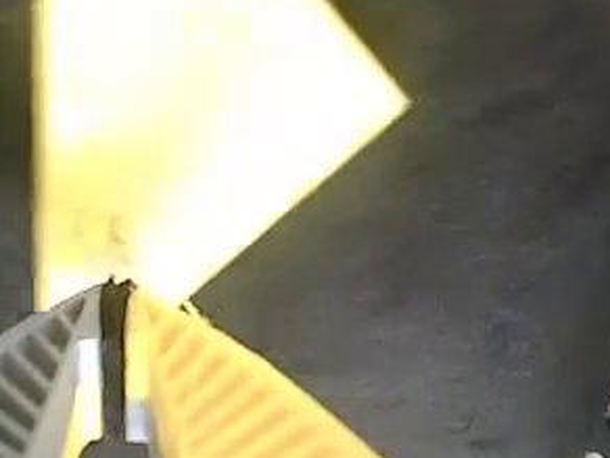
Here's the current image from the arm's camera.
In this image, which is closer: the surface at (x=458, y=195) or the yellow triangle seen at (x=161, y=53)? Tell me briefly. the yellow triangle seen at (x=161, y=53)
